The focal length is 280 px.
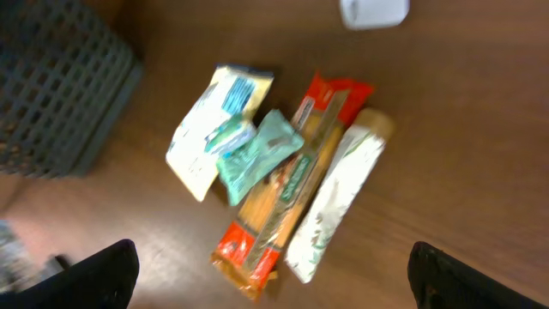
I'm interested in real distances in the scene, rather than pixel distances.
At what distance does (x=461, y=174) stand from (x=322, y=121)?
0.17 metres

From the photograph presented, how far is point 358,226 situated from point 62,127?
2.009 ft

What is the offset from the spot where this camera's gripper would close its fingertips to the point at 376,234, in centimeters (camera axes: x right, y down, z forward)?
(12.4, 6.2, 23.4)

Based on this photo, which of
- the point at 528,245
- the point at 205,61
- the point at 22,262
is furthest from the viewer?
the point at 22,262

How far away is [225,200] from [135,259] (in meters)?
0.35

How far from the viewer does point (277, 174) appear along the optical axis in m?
0.37

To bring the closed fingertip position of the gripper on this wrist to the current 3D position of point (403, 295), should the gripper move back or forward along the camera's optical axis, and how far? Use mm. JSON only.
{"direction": "forward", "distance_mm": 201}

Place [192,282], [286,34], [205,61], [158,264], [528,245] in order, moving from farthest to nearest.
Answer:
[205,61]
[286,34]
[158,264]
[192,282]
[528,245]

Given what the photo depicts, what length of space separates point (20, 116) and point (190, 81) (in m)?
0.32

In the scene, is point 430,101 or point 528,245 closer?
point 528,245

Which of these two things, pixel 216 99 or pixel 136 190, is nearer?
pixel 216 99

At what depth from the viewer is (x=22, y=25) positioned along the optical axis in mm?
465

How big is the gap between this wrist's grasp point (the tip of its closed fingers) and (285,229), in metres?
0.27

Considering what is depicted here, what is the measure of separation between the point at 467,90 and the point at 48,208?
0.88m

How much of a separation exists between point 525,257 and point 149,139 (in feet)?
2.00

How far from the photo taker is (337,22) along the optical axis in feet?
1.52

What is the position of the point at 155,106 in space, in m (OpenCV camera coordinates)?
(-0.258, -0.105, 0.617)

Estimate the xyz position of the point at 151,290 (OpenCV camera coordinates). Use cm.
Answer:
(-19.7, 22.4, 45.1)

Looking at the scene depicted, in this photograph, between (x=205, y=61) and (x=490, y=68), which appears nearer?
(x=490, y=68)

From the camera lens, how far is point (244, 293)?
0.38 meters

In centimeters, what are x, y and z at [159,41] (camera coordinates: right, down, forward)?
(-28.5, -28.4, 70.3)

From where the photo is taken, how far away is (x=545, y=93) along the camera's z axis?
0.30 metres

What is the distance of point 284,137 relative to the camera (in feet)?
1.19

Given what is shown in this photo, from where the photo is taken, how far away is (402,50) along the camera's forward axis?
0.40m

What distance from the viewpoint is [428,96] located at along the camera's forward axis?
0.36 m

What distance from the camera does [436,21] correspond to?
0.39 meters

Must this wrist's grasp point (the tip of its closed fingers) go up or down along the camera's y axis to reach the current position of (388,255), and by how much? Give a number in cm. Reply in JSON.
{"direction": "down", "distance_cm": 8.1}
